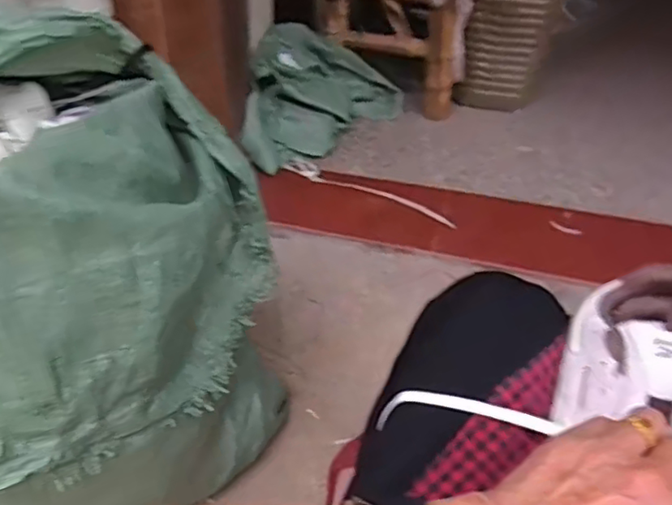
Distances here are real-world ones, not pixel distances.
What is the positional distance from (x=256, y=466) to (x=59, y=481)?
0.352 meters

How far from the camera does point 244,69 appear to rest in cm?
120.4

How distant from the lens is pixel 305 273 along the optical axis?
106.8cm

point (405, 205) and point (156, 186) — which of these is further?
point (405, 205)

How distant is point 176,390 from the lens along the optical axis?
0.630 m

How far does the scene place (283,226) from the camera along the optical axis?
113.3 centimetres

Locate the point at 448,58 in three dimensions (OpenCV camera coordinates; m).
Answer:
(0.220, -0.391, 1.371)

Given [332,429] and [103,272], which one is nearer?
[103,272]

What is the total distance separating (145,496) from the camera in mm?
659

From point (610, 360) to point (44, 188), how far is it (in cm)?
42.1

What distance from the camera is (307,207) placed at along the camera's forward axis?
1.184 m

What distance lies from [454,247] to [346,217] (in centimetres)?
20.4

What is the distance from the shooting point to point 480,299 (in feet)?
1.643

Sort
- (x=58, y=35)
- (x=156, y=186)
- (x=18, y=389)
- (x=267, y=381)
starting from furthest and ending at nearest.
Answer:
(x=267, y=381)
(x=58, y=35)
(x=156, y=186)
(x=18, y=389)

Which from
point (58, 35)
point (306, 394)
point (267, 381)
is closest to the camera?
point (58, 35)

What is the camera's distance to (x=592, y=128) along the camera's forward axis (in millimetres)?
1365

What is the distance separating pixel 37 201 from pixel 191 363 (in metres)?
0.277

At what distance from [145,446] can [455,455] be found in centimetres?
37.0

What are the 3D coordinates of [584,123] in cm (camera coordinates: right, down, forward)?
(49.2, -24.8, 136.0)

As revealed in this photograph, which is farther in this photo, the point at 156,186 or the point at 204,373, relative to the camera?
the point at 204,373

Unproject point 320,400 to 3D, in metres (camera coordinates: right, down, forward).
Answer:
(-0.028, 0.230, 0.894)

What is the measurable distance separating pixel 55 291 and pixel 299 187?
77.9cm

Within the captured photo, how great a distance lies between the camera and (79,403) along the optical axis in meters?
0.515
